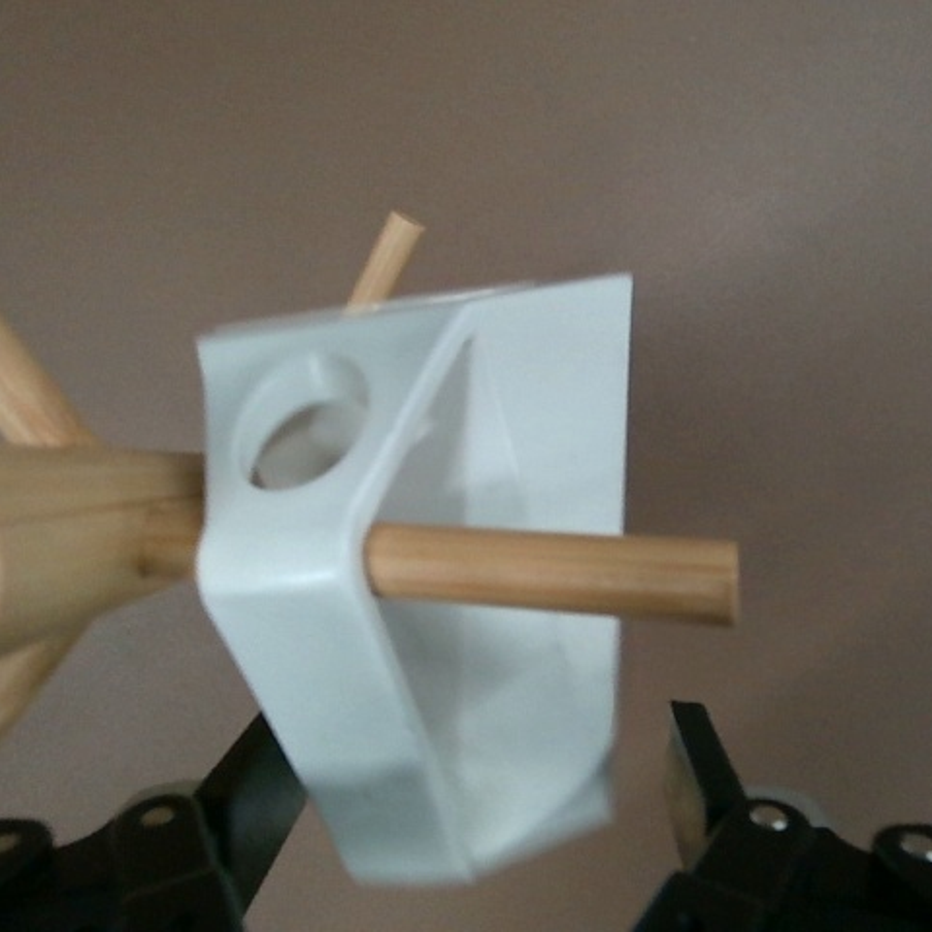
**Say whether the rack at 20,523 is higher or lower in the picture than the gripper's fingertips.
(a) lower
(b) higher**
(b) higher

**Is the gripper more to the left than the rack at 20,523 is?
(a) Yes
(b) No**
(b) No

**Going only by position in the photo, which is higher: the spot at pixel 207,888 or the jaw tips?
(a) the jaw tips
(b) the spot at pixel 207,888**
(a) the jaw tips

